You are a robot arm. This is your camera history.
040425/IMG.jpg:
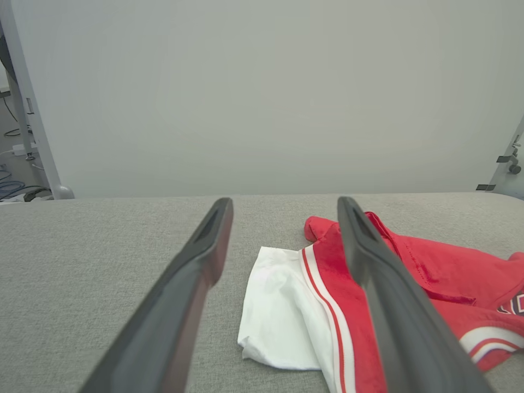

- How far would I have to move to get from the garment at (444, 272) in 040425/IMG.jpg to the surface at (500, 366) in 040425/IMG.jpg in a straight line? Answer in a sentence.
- The straight-line distance between the garment at (444, 272) in 040425/IMG.jpg and the surface at (500, 366) in 040425/IMG.jpg is 9.0 cm.
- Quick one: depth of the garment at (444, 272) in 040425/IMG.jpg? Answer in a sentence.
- Along the camera's viewing axis, the garment at (444, 272) in 040425/IMG.jpg is 27.3 cm out.
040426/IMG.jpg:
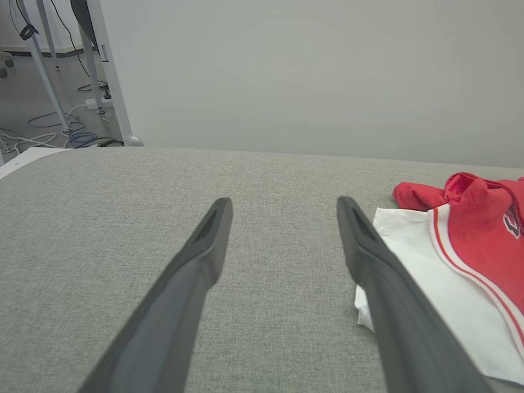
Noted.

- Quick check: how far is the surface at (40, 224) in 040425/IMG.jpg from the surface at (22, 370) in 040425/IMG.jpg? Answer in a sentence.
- A straight line from the surface at (40, 224) in 040425/IMG.jpg to the surface at (22, 370) in 040425/IMG.jpg would be 21.5 cm long.
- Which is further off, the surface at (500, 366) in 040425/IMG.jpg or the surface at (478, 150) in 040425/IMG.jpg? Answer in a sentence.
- Of the surface at (500, 366) in 040425/IMG.jpg and the surface at (478, 150) in 040425/IMG.jpg, the more distant from the viewpoint is the surface at (478, 150) in 040425/IMG.jpg.
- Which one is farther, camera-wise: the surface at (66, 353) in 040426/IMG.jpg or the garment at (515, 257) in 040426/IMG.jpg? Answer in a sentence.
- Of the surface at (66, 353) in 040426/IMG.jpg and the garment at (515, 257) in 040426/IMG.jpg, the one with the larger depth is the garment at (515, 257) in 040426/IMG.jpg.
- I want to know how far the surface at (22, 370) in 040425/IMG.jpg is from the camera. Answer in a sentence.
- The surface at (22, 370) in 040425/IMG.jpg appears at a camera distance of 19.9 cm.
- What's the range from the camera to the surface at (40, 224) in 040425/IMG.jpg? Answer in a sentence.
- The surface at (40, 224) in 040425/IMG.jpg lies at roughly 35.6 cm from the camera.
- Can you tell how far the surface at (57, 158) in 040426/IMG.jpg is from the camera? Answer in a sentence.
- The estimated depth of the surface at (57, 158) in 040426/IMG.jpg from the camera is 39.5 cm.
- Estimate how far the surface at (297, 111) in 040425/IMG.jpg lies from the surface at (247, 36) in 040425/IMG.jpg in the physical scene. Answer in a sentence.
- The actual distance between the surface at (247, 36) in 040425/IMG.jpg and the surface at (297, 111) in 040425/IMG.jpg is close to 18.6 cm.
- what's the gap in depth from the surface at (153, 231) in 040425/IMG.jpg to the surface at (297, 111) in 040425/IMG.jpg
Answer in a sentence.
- How much farther the surface at (297, 111) in 040425/IMG.jpg is than the surface at (153, 231) in 040425/IMG.jpg from the camera: 25.3 cm.
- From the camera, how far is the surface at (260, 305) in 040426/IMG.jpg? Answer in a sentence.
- The image puts the surface at (260, 305) in 040426/IMG.jpg at a depth of 20.1 cm.
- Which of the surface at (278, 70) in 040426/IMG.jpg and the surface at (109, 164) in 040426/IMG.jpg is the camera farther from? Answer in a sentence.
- Comparing how far the surface at (278, 70) in 040426/IMG.jpg and the surface at (109, 164) in 040426/IMG.jpg are from the camera, the farther is the surface at (278, 70) in 040426/IMG.jpg.
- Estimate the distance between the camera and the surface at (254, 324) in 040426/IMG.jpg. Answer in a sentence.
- Looking through the camera, the surface at (254, 324) in 040426/IMG.jpg is about 19.0 cm away.
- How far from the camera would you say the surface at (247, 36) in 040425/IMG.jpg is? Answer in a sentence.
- The image puts the surface at (247, 36) in 040425/IMG.jpg at a depth of 51.7 cm.
